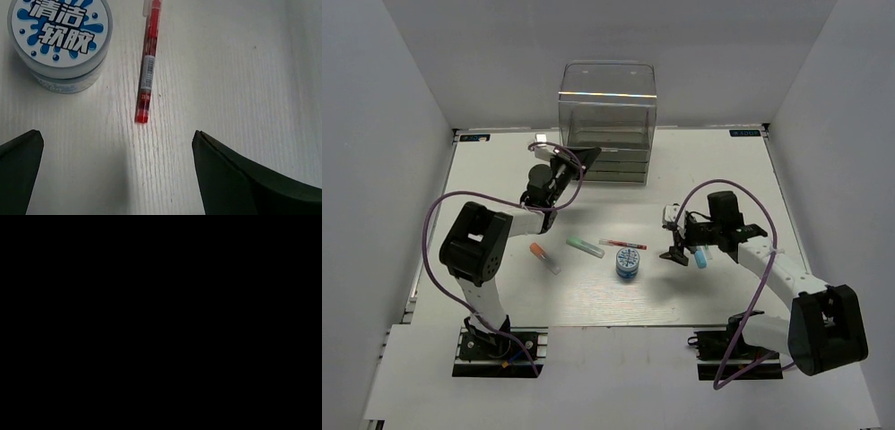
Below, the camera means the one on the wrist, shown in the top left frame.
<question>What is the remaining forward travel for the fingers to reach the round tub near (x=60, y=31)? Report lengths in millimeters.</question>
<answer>roughly 62 millimeters</answer>
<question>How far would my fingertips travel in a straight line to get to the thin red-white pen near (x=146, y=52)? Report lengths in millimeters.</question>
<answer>roughly 116 millimeters</answer>
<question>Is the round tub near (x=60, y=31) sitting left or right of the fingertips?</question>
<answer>left</answer>
